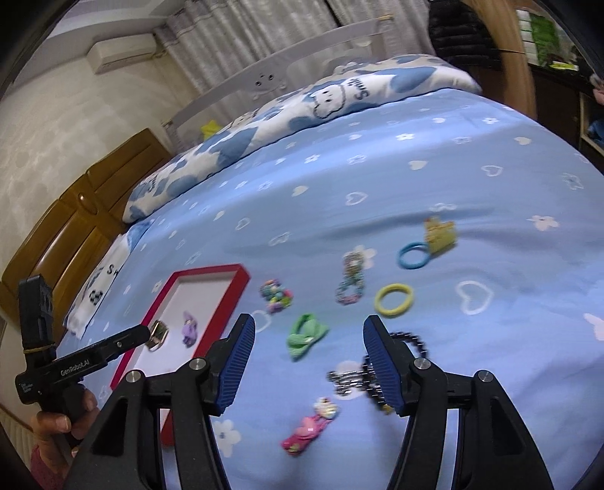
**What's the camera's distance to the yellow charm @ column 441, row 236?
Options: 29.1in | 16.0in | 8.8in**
8.8in

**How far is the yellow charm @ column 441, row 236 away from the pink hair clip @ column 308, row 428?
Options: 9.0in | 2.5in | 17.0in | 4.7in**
9.0in

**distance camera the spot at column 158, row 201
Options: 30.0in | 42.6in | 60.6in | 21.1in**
42.6in

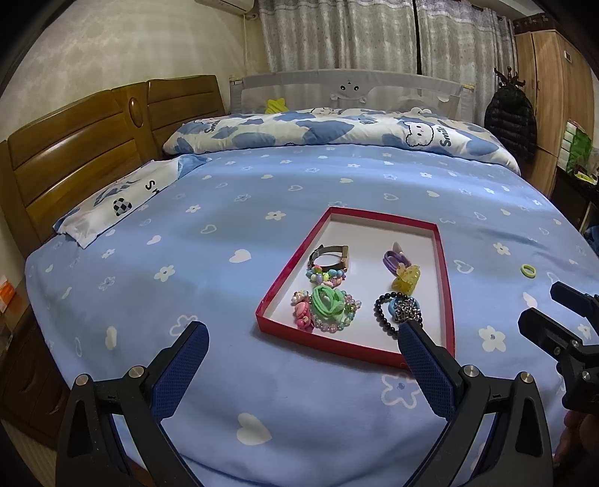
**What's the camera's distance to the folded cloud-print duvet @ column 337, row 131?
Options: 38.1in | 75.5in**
38.1in

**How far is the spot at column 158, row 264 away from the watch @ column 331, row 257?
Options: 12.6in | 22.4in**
12.6in

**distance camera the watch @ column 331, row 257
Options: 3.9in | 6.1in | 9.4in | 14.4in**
14.4in

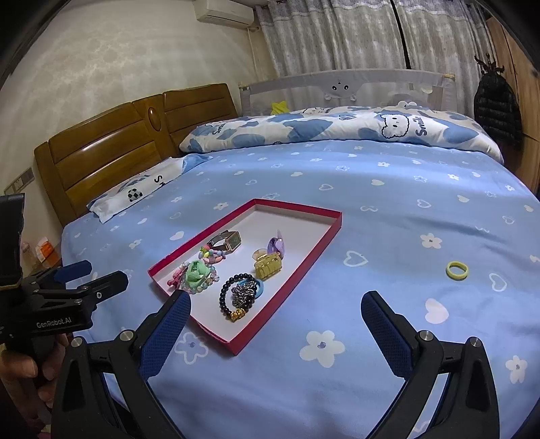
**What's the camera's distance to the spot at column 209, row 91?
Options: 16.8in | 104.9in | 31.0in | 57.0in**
57.0in

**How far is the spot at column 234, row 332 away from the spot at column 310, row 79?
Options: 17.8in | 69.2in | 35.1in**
69.2in

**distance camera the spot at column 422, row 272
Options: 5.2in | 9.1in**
9.1in

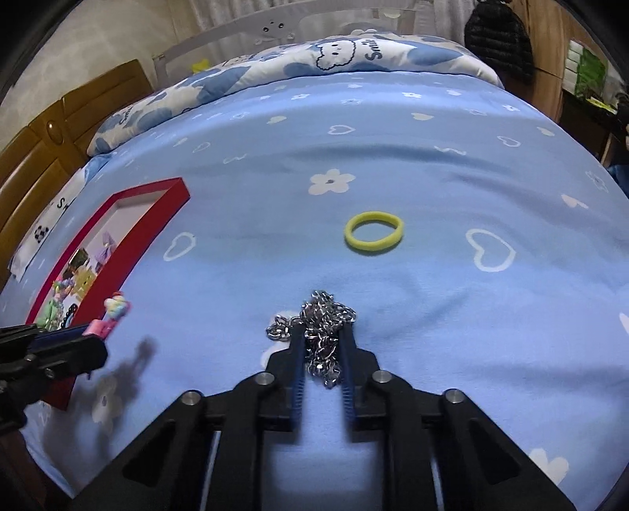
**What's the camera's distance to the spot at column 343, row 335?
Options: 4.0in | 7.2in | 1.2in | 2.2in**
4.0in

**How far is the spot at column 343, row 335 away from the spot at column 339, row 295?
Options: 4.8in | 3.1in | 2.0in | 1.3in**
1.3in

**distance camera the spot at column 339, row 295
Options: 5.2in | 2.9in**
5.2in

